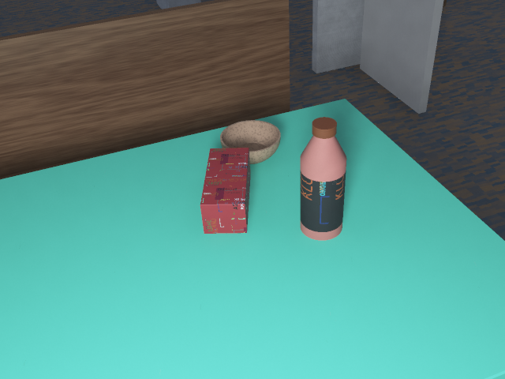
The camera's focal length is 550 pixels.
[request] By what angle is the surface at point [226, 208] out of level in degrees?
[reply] about 89 degrees
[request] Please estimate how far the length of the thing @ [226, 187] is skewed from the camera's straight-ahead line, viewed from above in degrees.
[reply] about 4 degrees
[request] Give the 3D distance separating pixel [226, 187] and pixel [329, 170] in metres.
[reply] about 0.159 metres
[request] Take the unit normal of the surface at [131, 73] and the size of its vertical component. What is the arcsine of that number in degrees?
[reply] about 0 degrees
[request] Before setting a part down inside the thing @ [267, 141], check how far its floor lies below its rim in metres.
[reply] about 0.034 metres
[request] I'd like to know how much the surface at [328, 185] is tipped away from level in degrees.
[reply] about 90 degrees
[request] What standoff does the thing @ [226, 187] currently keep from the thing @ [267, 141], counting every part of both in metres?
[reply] about 0.005 metres
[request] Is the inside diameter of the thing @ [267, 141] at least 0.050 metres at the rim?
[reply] yes
